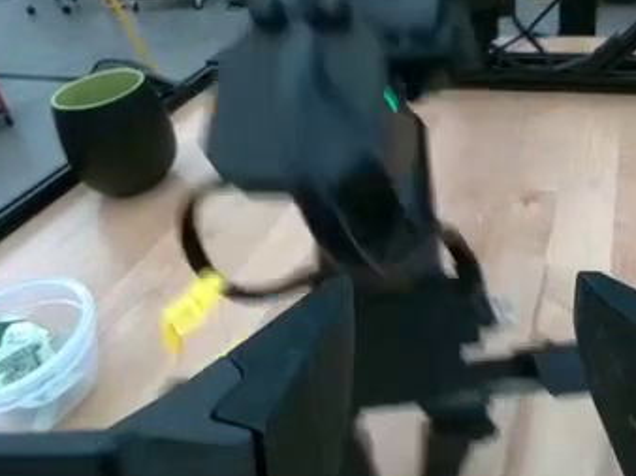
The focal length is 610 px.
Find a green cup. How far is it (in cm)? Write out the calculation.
Location: (121, 126)
Edge pixels: (91, 74), (142, 192)
Span in the image = √((142 - 91)² + (192 - 74)²) = 129 px
True span ≈ 12.5 cm
Depth = focal length × true span / span in the image = 610 × 12.5 / 129 = 59.1 cm
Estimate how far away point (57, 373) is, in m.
0.377
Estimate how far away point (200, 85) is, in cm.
81.5
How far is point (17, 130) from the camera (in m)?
2.929
